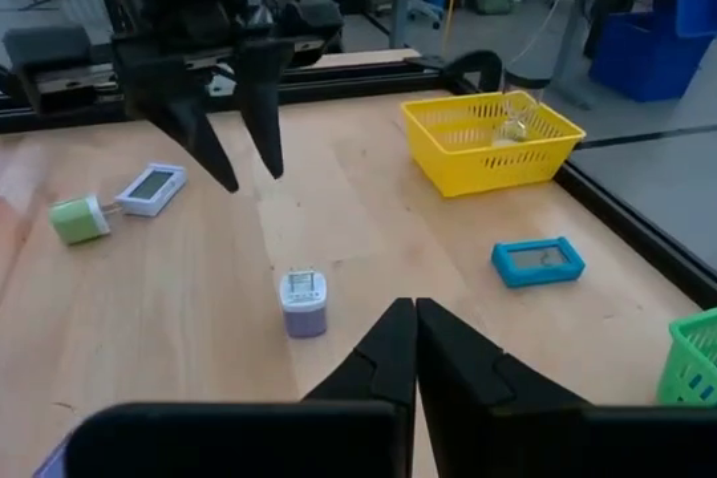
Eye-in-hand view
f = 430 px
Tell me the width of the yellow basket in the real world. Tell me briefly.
The yellow basket is approximately 16.6 centimeters in width.
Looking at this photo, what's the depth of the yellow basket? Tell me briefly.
From the viewpoint of this photo, the yellow basket is 47.2 centimeters away.
